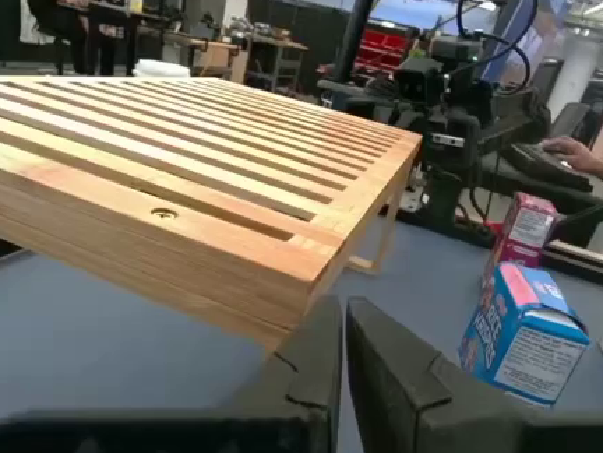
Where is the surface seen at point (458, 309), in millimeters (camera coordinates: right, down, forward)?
(173, 92, 496)

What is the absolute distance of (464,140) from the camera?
52.3 cm

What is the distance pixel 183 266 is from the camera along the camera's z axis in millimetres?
138

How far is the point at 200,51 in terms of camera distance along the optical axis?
4329 millimetres

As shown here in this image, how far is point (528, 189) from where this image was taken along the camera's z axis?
1021mm

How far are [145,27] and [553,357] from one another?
4477mm

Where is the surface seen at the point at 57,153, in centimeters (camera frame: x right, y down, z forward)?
(-9.5, -2.9, 17.6)

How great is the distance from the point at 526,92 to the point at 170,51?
418.3 centimetres

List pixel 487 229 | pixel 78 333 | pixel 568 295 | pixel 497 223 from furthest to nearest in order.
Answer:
1. pixel 497 223
2. pixel 487 229
3. pixel 568 295
4. pixel 78 333

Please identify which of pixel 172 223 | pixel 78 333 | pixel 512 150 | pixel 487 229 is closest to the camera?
pixel 172 223

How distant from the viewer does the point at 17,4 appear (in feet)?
13.228

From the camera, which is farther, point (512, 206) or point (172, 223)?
point (512, 206)

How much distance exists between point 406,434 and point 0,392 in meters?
0.298

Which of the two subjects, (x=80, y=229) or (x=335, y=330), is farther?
(x=80, y=229)

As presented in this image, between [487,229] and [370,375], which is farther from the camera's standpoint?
[487,229]

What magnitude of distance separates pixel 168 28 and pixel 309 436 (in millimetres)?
4724

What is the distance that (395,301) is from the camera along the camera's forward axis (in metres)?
0.486

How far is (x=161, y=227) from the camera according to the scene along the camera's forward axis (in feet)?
0.450

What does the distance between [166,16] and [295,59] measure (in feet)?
4.950

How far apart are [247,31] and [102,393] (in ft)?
16.366

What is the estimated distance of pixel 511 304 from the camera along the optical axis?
262 mm

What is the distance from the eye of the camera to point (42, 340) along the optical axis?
1.046ft

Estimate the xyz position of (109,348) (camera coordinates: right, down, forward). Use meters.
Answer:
(-0.139, 0.089, 0.325)
